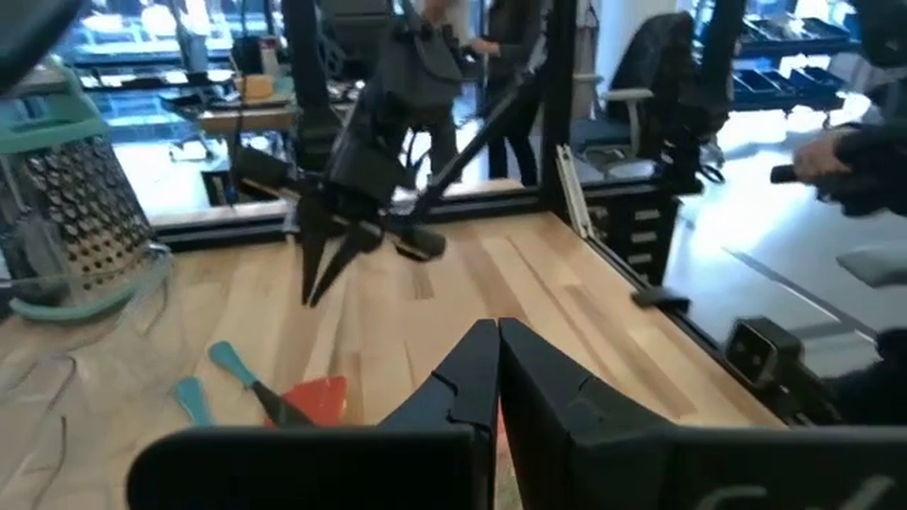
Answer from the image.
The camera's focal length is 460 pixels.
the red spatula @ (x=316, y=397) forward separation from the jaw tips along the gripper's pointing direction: 21.2 centimeters
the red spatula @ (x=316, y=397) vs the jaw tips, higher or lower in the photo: lower
